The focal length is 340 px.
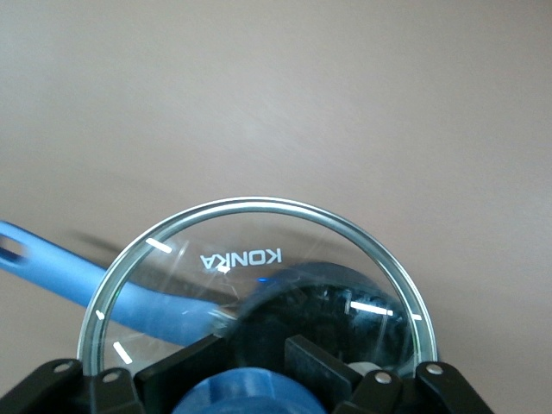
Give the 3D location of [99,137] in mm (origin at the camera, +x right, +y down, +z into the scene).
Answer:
(-167, -68, 309)

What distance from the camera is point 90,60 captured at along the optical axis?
30.1 cm

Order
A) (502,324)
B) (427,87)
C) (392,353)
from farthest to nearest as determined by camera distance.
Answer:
(502,324), (427,87), (392,353)

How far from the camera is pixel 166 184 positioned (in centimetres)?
31.2

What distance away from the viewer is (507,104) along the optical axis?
292 millimetres

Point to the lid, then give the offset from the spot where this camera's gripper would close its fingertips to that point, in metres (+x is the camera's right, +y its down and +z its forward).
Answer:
(260, 259), offset (0.001, -0.038, 0.002)

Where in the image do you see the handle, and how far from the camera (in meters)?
(51, 262), 0.238 meters

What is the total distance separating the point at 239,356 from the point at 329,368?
0.153 ft

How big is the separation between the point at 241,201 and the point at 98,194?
218 millimetres

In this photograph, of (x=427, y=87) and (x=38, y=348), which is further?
(x=38, y=348)

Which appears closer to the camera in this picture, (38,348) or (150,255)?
(150,255)

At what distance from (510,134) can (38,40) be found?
433 mm

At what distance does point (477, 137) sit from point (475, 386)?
0.24m

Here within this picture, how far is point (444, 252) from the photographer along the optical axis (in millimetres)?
309

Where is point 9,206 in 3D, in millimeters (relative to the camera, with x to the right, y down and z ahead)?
(-259, -4, 319)

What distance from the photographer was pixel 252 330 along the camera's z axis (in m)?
0.15

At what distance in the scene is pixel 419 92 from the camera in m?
0.29

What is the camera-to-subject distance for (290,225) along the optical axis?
23.9cm

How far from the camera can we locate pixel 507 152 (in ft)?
0.97
